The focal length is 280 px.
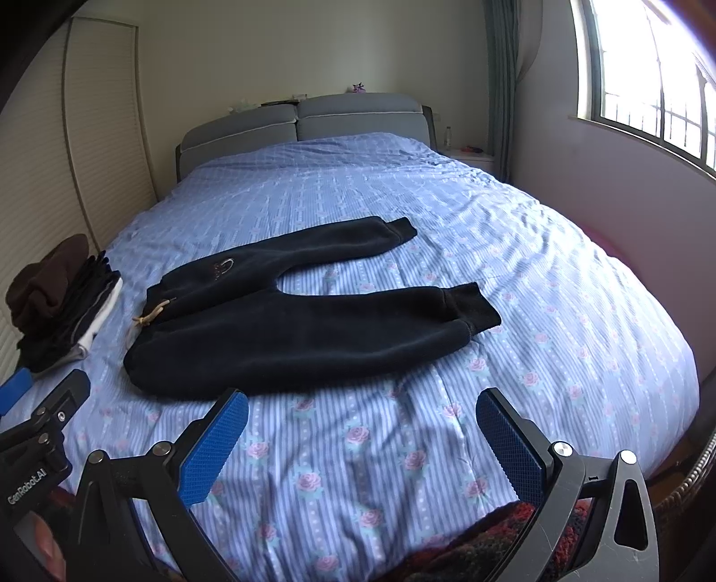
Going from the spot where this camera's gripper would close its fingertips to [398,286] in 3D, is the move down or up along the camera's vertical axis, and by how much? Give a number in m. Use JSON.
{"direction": "up", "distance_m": 0.070}

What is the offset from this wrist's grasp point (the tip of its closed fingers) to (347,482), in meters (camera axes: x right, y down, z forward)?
(-0.015, 0.122, 0.085)

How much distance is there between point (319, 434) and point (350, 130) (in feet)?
5.877

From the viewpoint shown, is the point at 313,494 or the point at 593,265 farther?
the point at 593,265

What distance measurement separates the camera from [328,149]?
128.4cm

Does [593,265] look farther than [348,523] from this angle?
Yes

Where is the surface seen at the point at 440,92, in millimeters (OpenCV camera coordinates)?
(621, -1716, 1623)

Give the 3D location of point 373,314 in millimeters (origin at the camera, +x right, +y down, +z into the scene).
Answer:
(14, 7, 346)

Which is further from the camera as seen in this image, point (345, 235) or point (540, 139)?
point (540, 139)

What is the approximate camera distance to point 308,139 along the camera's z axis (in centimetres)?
152.1

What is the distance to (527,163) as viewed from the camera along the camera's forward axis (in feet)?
4.928

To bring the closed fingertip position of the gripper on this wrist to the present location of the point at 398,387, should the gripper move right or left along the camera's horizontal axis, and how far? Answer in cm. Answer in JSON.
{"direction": "right", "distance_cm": 3.9}

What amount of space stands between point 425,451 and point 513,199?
781mm

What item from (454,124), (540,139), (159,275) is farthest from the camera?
(454,124)

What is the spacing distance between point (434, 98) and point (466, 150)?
515 millimetres

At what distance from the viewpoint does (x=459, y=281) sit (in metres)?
0.411

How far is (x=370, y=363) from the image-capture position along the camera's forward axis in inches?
11.36

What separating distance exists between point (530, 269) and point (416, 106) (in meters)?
1.782

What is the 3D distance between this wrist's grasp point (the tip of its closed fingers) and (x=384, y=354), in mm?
166

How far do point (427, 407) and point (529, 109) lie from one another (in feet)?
6.905

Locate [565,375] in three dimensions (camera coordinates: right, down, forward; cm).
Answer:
(24.4, 8.0, 25.7)

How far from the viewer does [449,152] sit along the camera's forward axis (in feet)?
5.984

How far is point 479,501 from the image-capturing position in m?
0.188

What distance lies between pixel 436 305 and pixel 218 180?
1356 millimetres

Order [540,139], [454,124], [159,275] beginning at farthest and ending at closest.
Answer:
[454,124] > [540,139] > [159,275]

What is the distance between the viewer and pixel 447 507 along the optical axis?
190 millimetres

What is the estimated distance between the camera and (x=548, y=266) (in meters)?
0.422
